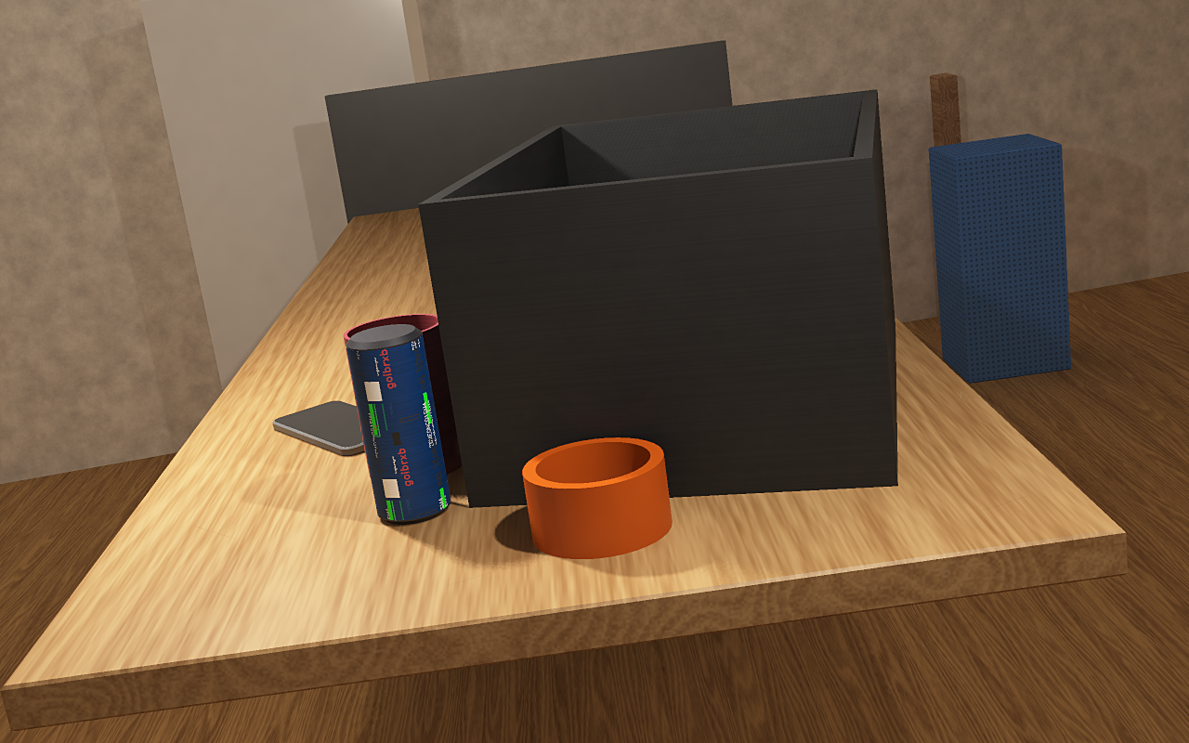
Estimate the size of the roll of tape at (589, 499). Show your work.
Physical size ≈ 9.0 cm
Edge pixels: (528, 508), (667, 488)
Apparent size = √((667 - 528)² + (508 - 488)²) = 140 px
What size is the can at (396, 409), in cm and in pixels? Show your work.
Physical size ≈ 13.9 cm
Edge pixels: (381, 326), (417, 522)
Apparent size = √((417 - 381)² + (522 - 326)²) = 199 px
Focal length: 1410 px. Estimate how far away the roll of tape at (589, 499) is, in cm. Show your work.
Distance from the camera = focal length × physical size / apparent size = 1410 × 9.0 / 140 = 90.6 cm
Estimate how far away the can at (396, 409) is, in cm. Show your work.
Distance from the camera = focal length × physical size / apparent size = 1410 × 13.9 / 199 = 98.5 cm
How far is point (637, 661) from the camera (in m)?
2.423
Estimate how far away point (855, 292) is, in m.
0.908
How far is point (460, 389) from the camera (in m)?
0.983
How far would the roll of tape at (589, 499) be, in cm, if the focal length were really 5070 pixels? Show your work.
Distance from the camera = focal length × physical size / apparent size = 5070 × 9.0 / 140 = 325.9 cm
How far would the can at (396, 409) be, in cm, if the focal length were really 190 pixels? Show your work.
Distance from the camera = focal length × physical size / apparent size = 190 × 13.9 / 199 = 13.3 cm
